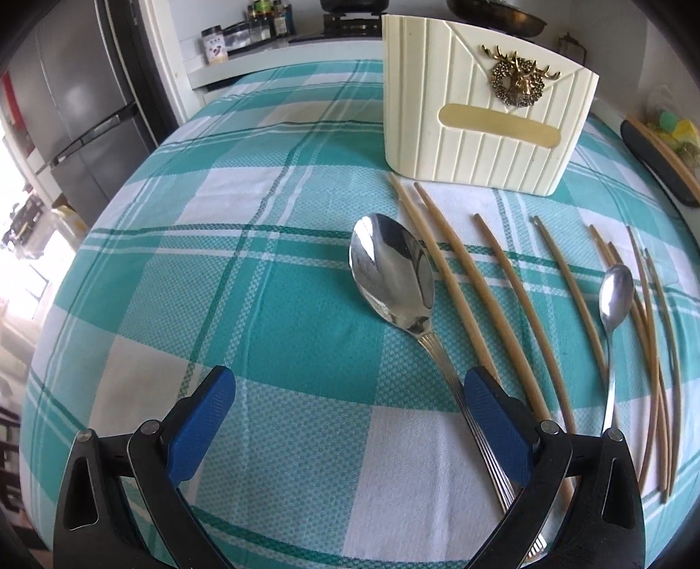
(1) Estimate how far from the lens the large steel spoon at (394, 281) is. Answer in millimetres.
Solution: About 131 millimetres
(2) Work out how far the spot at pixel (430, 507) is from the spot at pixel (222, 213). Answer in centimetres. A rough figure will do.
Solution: About 23 centimetres
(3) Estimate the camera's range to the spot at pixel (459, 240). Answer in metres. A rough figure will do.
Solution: About 0.16 metres
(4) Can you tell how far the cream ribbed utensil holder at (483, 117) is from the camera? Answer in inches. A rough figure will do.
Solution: About 6 inches
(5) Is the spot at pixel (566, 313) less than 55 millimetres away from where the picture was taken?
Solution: No
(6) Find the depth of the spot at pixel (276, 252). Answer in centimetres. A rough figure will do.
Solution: About 16 centimetres
